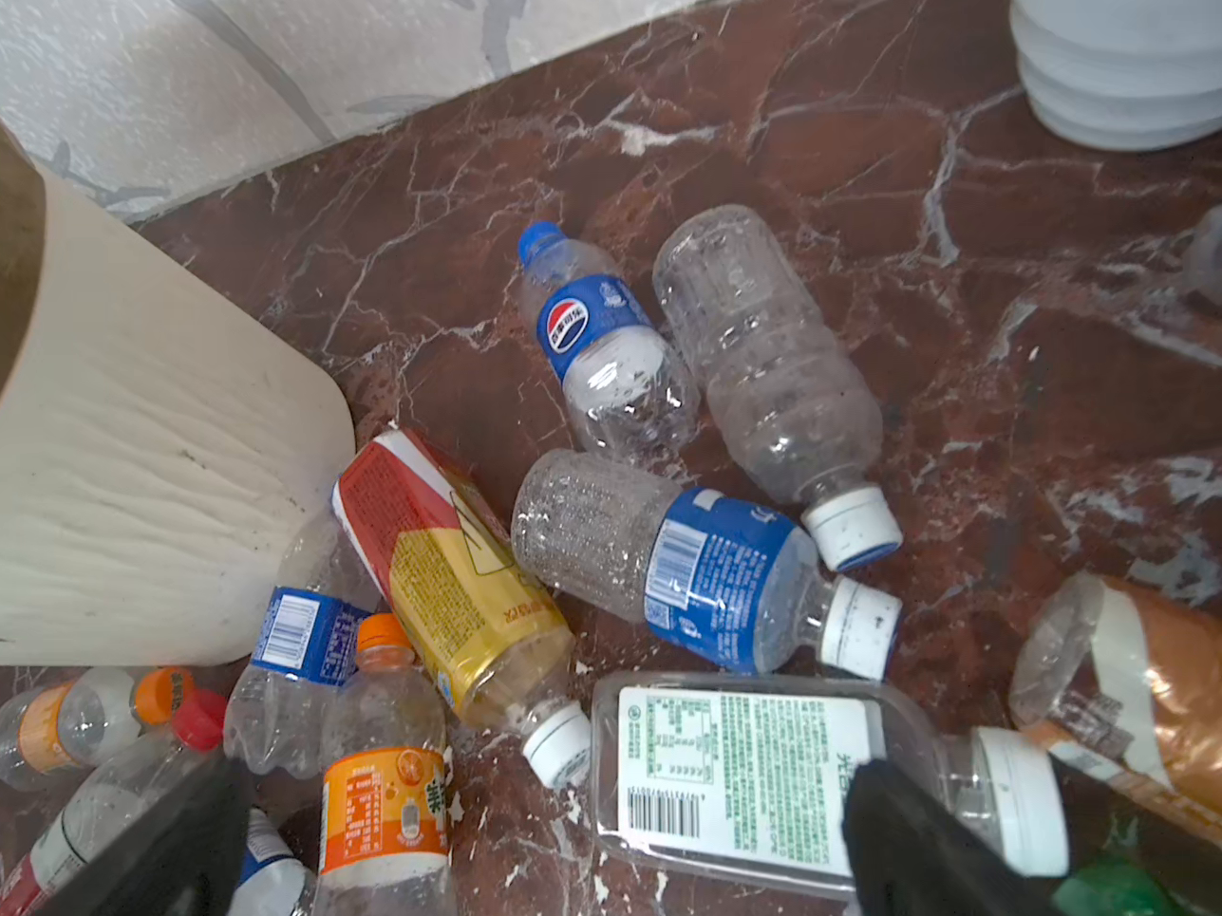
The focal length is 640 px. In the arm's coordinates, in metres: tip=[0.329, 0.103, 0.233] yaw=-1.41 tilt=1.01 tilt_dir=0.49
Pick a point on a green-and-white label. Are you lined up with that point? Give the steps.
Green-and-white label: at (740, 765)
Where the gripper would land if lowered vertically: (752, 771)
Offset right in the image ~ -0.004 m
Offset up in the image ~ 0.002 m
Image right, in the arm's axes = (cos(yaw), sin(yaw)) = (cos(-1.41), sin(-1.41)) = (0.160, -0.987)
Image up, in the arm's axes = (-sin(yaw), cos(yaw)) = (0.987, 0.160)
Move = offset right * image right + offset up * image up = -0.004 * (0.160, -0.987) + 0.002 * (0.987, 0.160) = (0.001, 0.004) m
New position = tip + move = (0.329, 0.103) + (0.001, 0.004) = (0.330, 0.107) m
Distance to move = sqrt(0.001**2 + 0.004**2) = 0.004 m
Lined up (within 0.02 m)? 0.004 < 0.02, so yes
